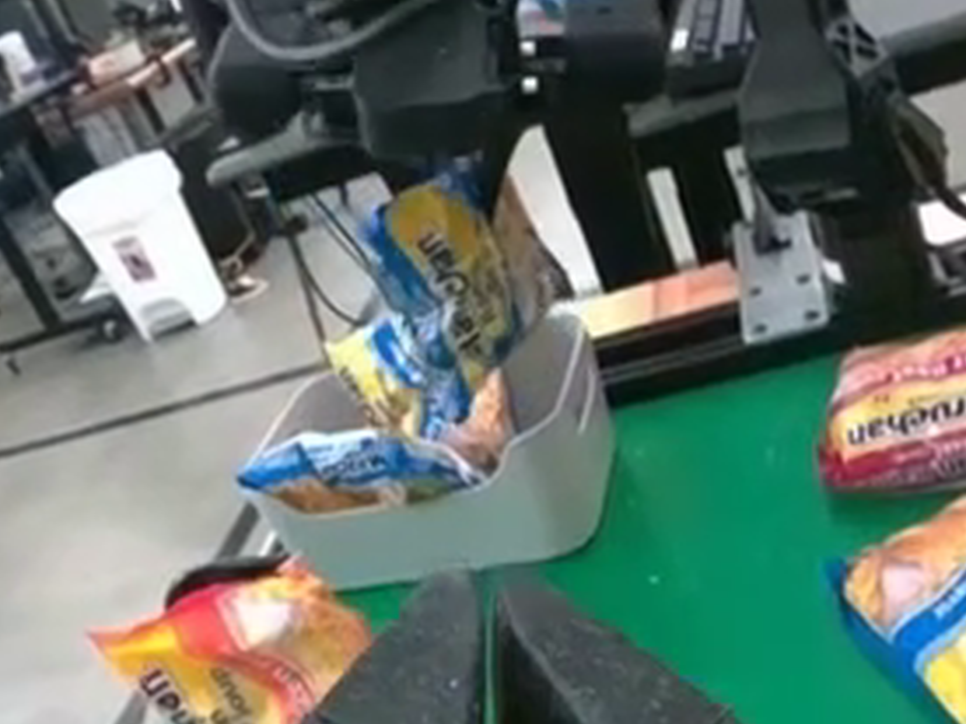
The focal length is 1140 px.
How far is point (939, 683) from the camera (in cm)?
39.6
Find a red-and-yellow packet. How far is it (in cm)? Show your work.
Position in the image: (236, 659)
Edge pixels: (162, 711), (327, 588)
Apparent size = √((327 − 162)² + (711 − 588)²) = 206 px
Real size ≈ 8.8 cm
Distance from the camera = focal length × real size / apparent size = 1140 × 8.8 / 206 = 48.7 cm
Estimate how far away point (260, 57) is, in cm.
44.1
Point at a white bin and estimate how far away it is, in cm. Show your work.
Position in the image: (127, 215)
Edge pixels: (106, 168), (184, 324)
Apparent size = √((184 − 106)² + (324 − 168)²) = 174 px
Real size ≈ 62.3 cm
Distance from the camera = focal length × real size / apparent size = 1140 × 62.3 / 174 = 408.2 cm
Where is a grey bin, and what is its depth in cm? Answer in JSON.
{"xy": [516, 519], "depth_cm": 58.3}
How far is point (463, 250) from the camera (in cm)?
50.9
